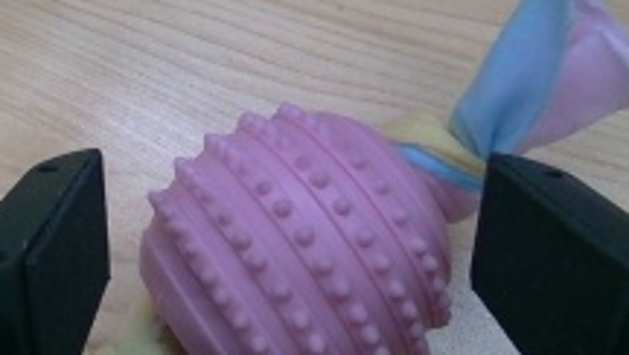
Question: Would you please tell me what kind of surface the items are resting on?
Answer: A light wood-grain surface.

Question: What's the depth of the knobbed ball toy at pixel (298, 257) in this frame in centimetres?
Answer: 8.7 cm.

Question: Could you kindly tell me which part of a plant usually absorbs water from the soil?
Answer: The roots.

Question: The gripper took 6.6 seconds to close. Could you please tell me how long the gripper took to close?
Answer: 6.6 seconds.

Question: how much behind the spot at (607, 213) is the spot at (144, 94)
(in centimetres)
Answer: 8.6 cm.

Question: For this image, determine the depth of the spot at (13, 225). (in centimetres)
Answer: 7.2 cm.

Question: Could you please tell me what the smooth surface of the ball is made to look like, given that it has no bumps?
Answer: The ball actually has raised bumps.

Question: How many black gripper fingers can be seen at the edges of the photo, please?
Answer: Two.

